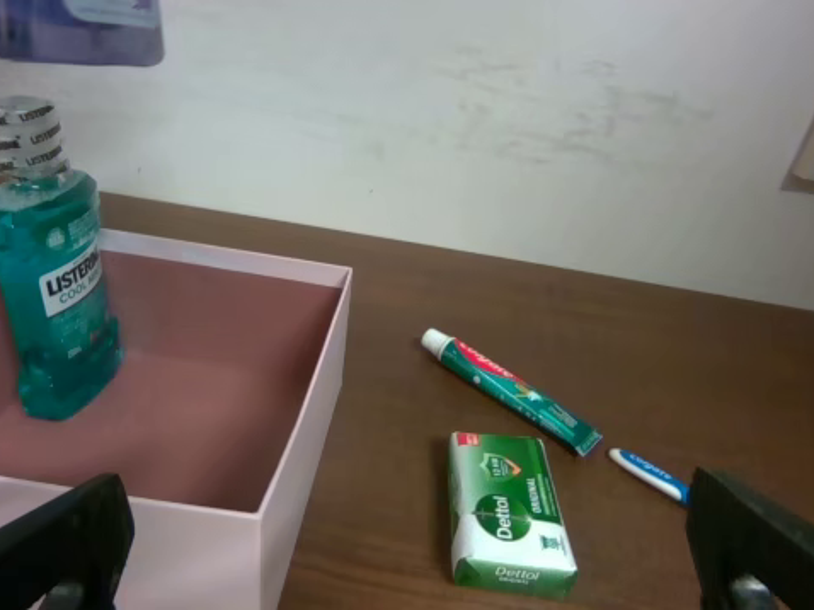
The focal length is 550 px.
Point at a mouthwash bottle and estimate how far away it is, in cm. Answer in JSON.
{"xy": [34, 220], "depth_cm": 26.6}
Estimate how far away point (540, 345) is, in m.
0.477
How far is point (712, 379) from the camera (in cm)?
46.4
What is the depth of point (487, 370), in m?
0.397
